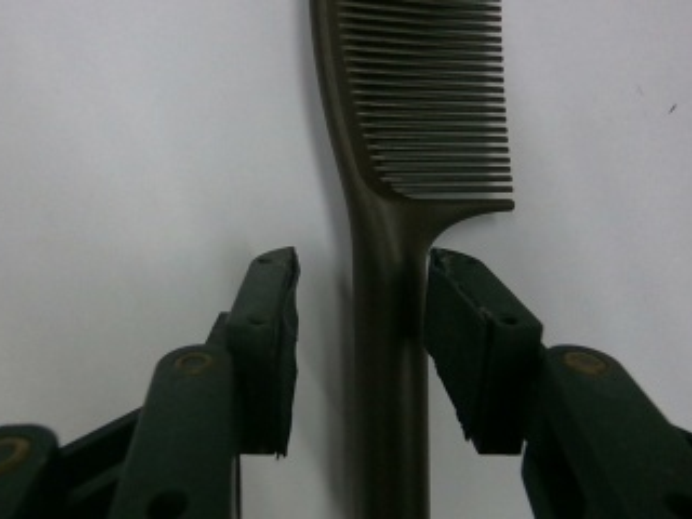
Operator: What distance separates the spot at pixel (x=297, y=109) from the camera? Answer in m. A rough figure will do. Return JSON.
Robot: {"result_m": 0.12}
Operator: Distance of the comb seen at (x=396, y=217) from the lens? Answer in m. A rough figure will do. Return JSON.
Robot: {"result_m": 0.10}
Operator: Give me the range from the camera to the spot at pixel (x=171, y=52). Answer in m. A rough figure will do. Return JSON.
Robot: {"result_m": 0.11}
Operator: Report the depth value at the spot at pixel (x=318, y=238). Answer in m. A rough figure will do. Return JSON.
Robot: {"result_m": 0.12}
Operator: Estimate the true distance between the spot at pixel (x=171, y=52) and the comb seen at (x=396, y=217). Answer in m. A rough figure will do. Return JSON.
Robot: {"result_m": 0.07}
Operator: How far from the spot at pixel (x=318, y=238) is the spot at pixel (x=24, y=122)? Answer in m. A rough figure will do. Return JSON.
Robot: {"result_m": 0.08}
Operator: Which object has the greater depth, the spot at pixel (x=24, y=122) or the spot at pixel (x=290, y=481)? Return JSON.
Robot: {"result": "spot at pixel (x=290, y=481)"}
